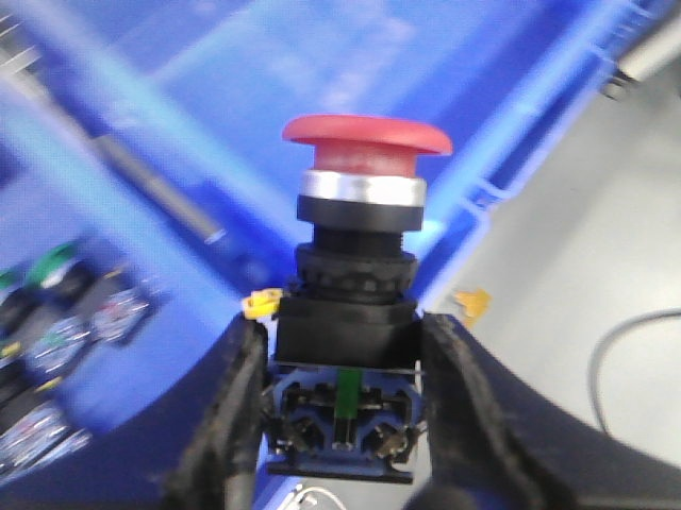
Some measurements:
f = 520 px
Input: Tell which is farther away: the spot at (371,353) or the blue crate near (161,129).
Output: the blue crate near (161,129)
